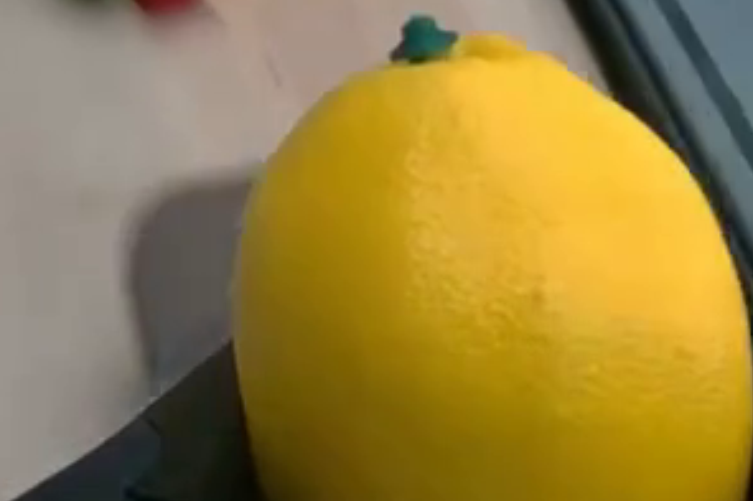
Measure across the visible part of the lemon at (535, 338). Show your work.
Real size ~ 4.8 cm
Opposite edges: (235, 338), (749, 338)
Size in pixels = 749 - 235 = 514 px
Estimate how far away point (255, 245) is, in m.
0.079
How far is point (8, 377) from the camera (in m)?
0.243
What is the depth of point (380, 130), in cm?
7.4
